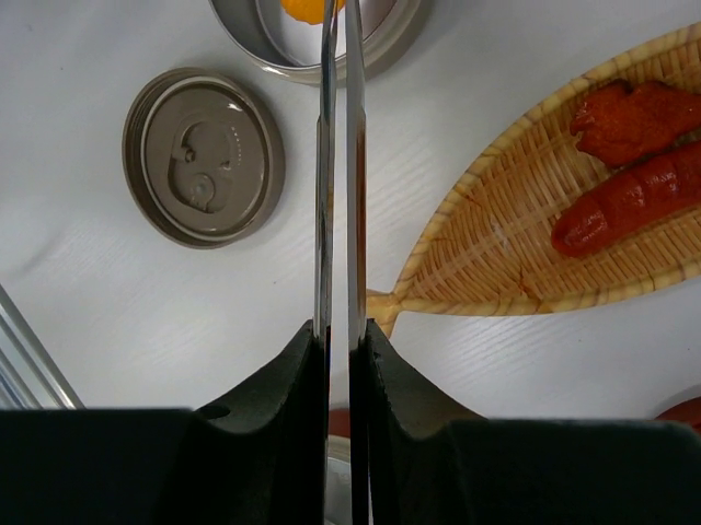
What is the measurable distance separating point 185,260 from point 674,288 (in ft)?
1.025

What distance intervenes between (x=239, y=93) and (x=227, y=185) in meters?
0.059

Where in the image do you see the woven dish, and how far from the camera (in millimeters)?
(493, 252), 239 millimeters

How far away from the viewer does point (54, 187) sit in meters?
0.343

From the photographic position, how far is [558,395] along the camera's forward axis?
0.261 metres

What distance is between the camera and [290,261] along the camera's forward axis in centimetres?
29.4

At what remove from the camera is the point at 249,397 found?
0.080 m

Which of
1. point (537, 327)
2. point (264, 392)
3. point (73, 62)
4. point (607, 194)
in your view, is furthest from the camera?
point (73, 62)

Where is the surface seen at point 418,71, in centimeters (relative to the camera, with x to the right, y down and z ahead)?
(3.8, -10.9, 23.9)

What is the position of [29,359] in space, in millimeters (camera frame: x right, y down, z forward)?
(-308, 89, 406)

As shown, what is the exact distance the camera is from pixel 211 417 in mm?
63

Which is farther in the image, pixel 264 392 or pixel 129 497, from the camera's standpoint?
pixel 264 392

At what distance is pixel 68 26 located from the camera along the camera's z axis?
30.0 cm

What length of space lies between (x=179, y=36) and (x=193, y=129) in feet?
0.195

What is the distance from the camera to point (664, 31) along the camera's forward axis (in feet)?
0.662

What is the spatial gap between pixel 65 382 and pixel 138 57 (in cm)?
30.2

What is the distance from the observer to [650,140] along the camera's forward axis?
187 millimetres

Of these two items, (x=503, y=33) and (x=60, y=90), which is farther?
(x=60, y=90)
